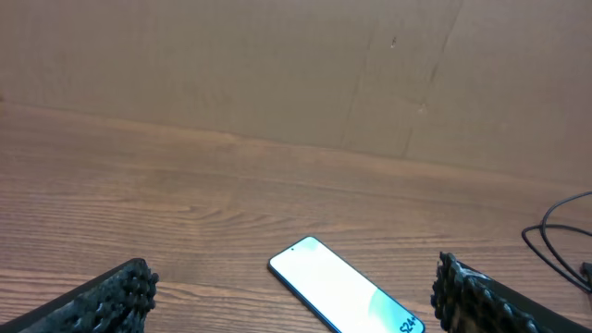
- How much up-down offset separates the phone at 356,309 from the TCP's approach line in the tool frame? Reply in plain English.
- Looks like 0.183 m down.
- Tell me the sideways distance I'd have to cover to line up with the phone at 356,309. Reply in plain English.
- Best guess: 0.059 m right.
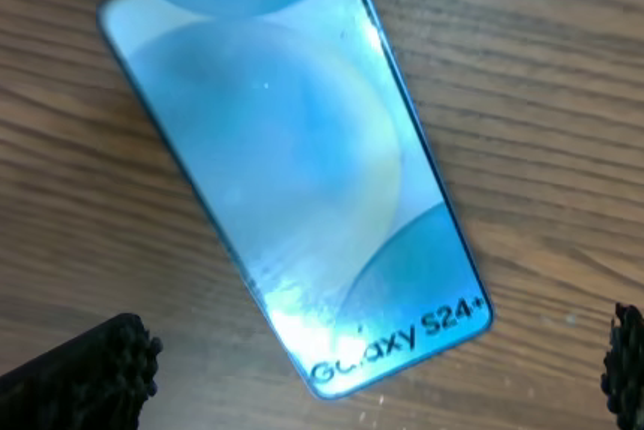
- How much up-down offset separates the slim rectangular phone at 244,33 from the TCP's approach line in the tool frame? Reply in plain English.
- Looks like 0.044 m up.
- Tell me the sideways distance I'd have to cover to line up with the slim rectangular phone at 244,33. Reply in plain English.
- Best guess: 0.041 m left.
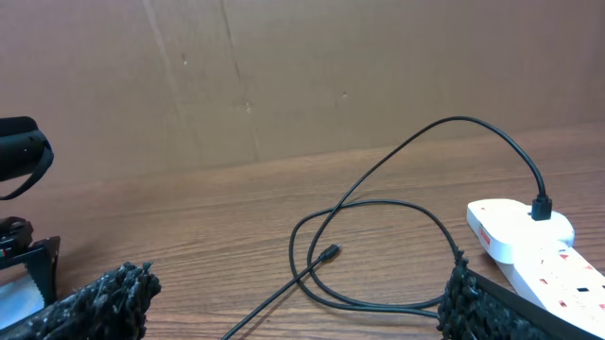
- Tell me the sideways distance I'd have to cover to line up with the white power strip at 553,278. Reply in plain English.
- Best guess: 0.214 m right.
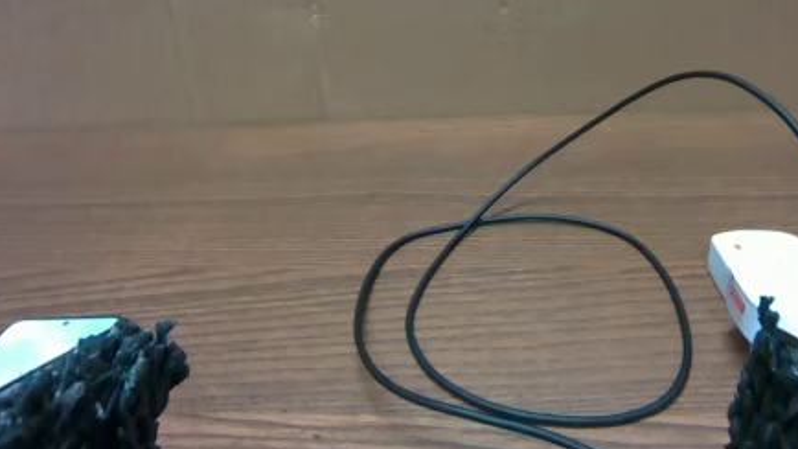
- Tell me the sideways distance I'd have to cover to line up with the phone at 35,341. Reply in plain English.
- Best guess: 0.253 m left.
